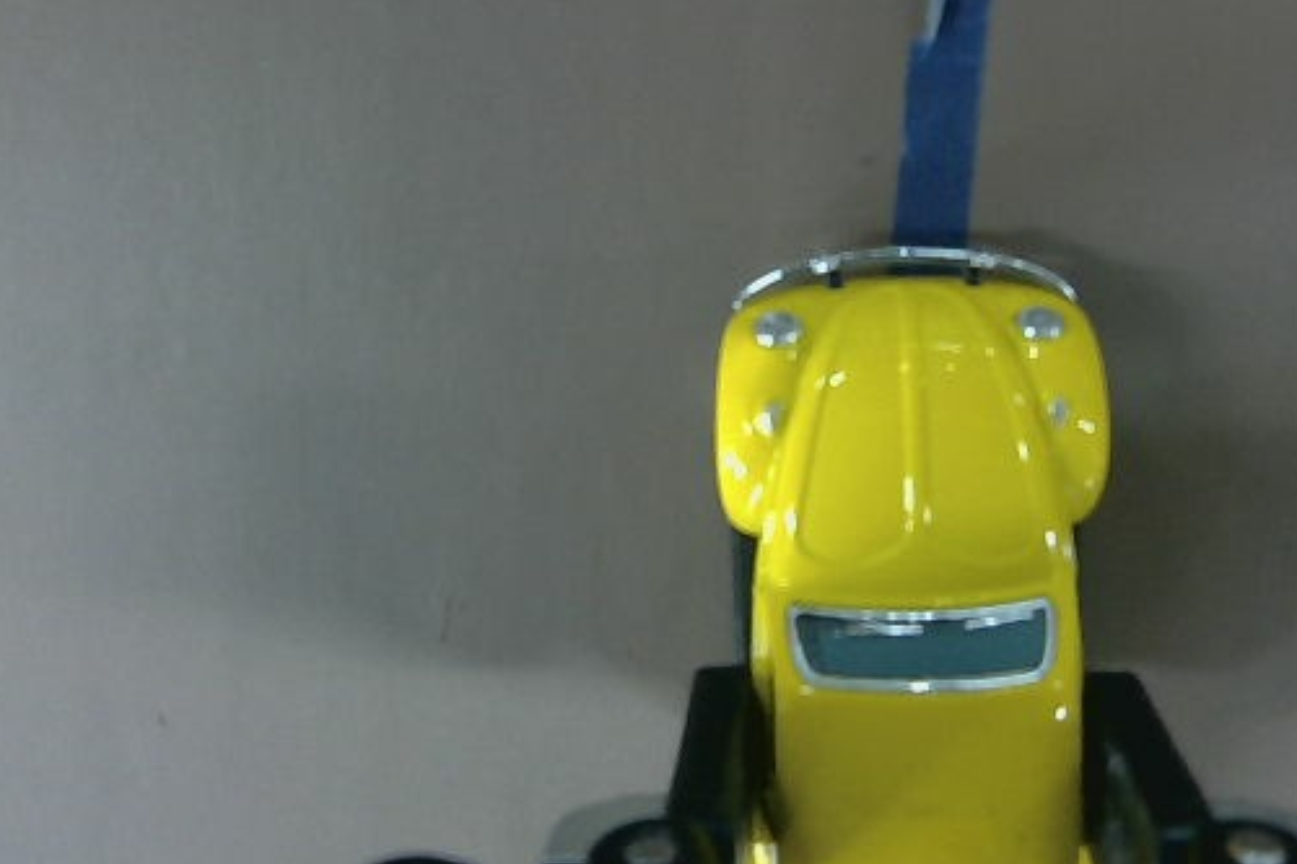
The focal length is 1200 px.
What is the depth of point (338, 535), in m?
0.165
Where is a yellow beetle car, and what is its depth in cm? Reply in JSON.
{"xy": [909, 395], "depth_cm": 13.9}
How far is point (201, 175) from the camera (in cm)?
15.7
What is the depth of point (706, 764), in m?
0.126
